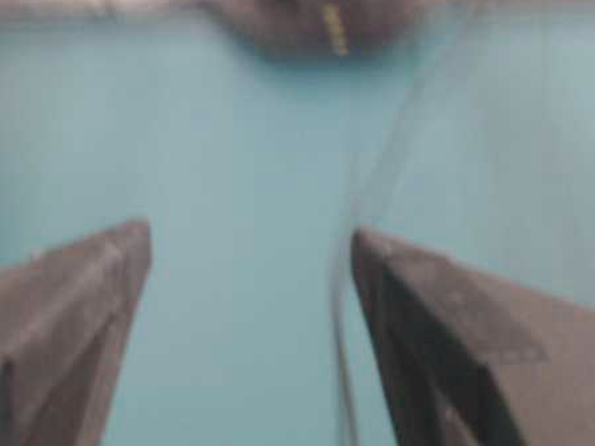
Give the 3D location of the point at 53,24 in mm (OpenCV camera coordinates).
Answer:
(-187, -152, 634)

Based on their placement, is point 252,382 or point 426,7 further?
point 426,7

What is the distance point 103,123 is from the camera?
1.855ft

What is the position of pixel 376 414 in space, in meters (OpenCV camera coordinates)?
(0.040, 0.098, 0.442)

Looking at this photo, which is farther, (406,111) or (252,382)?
(406,111)

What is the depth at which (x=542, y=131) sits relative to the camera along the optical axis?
556 mm

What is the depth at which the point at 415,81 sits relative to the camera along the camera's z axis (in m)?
0.591

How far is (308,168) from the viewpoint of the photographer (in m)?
0.543

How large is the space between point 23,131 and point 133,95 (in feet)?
0.260

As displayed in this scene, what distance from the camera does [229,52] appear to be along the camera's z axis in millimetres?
611

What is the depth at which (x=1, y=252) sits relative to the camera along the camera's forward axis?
19.70 inches

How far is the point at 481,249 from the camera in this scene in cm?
50.3

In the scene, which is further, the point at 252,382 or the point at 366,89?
the point at 366,89

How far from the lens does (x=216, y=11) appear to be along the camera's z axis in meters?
0.639

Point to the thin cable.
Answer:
(340,340)

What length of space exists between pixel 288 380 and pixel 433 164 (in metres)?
0.176

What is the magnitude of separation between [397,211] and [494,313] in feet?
1.399
